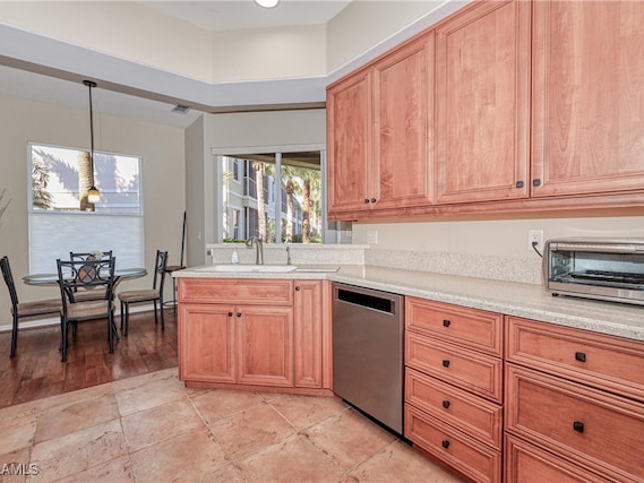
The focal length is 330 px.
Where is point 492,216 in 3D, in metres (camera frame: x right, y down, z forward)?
(1.04, -0.15, 2.02)

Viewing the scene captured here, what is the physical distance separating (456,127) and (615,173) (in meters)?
0.75

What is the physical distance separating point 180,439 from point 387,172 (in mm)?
2062

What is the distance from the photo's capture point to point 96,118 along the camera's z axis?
15.3ft

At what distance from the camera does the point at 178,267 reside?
4.89 meters

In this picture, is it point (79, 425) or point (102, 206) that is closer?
point (79, 425)

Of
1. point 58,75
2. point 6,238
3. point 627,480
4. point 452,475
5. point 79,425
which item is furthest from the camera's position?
point 6,238

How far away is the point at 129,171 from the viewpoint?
4999 mm

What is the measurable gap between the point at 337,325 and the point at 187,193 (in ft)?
13.4

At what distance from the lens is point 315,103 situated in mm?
3036

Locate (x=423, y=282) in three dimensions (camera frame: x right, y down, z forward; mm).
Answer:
(590, 236, 1917)

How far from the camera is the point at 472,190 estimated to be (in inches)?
69.2

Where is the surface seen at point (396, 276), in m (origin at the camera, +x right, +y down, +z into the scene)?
(0.48, 0.23, 2.14)

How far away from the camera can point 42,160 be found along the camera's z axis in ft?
14.3

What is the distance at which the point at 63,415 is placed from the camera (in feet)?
7.12

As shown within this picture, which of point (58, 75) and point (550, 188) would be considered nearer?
point (550, 188)

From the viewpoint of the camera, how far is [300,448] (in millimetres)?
1846

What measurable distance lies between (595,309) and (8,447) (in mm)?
2969

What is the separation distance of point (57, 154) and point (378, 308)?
15.9ft

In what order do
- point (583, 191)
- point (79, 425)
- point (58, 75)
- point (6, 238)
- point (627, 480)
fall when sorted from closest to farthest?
point (627, 480), point (583, 191), point (79, 425), point (58, 75), point (6, 238)

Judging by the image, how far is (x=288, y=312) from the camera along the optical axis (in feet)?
7.68

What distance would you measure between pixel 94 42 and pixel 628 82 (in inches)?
113
